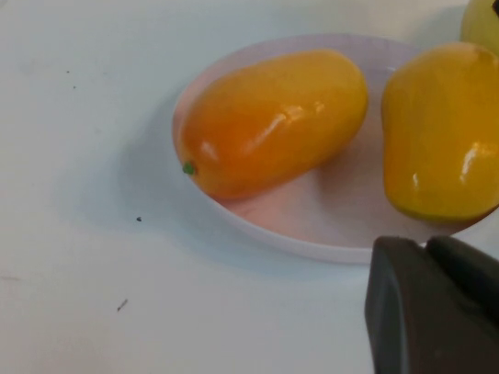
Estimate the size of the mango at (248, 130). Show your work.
Real size ~ 10.4 cm
Edge pixels: (180, 158), (365, 84)
Size in the image = sqrt((365 - 180)**2 + (158 - 84)**2) = 199 px
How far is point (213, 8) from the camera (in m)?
0.456
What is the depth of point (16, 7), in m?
0.485
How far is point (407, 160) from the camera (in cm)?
25.2
